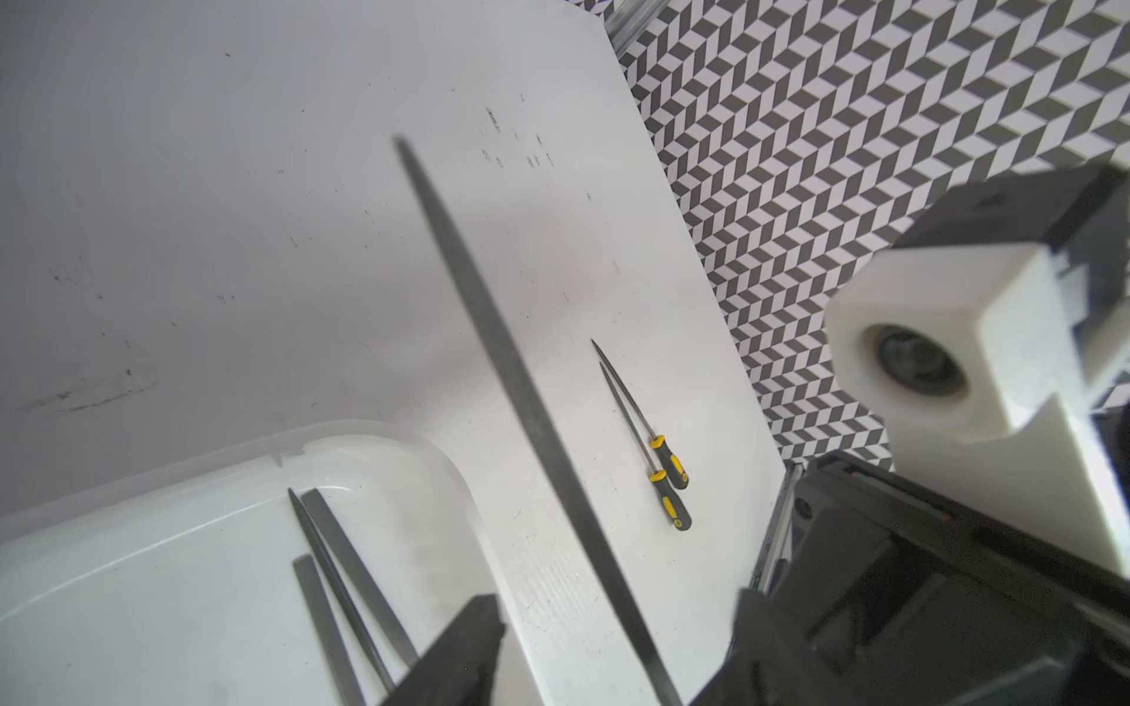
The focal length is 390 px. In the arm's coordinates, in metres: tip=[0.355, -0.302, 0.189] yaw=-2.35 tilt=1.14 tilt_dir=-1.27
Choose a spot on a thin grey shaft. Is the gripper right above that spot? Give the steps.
Thin grey shaft: at (303, 565)
Where the gripper would land: (346, 583)
Error right in the image: about -0.020 m
Error up in the image: about 0.008 m
Image right, in the arm's axes = (cos(yaw), sin(yaw)) = (cos(-2.35), sin(-2.35)) = (-0.703, -0.711)
Image up, in the arm's axes = (-sin(yaw), cos(yaw)) = (0.711, -0.703)
Move = error right * image right + error up * image up = -0.020 * (-0.703, -0.711) + 0.008 * (0.711, -0.703) = (0.020, 0.009) m
New position = tip + move = (0.355, -0.302) + (0.020, 0.009) = (0.375, -0.293) m
Distance to move = sqrt(0.020^2 + 0.009^2) = 0.022 m
Lined up (within 0.02 m)? 0.022 >= 0.02, so no
